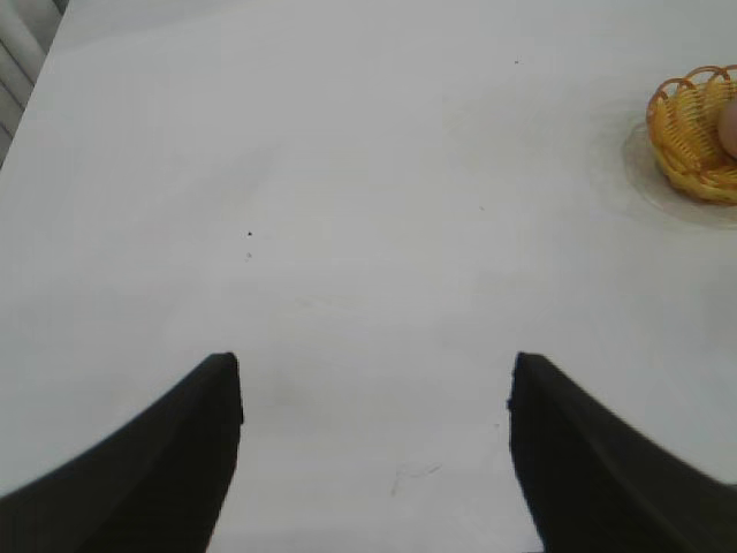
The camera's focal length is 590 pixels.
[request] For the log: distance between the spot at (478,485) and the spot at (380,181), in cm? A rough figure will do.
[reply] Approx. 23 centimeters
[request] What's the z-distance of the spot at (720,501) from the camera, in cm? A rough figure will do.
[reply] Approx. 7 centimeters
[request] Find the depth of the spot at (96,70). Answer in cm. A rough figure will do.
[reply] Approx. 54 centimeters
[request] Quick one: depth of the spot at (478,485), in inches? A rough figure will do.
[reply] Approx. 13 inches
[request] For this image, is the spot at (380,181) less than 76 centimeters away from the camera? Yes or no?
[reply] Yes
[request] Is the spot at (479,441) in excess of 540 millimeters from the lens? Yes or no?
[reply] No
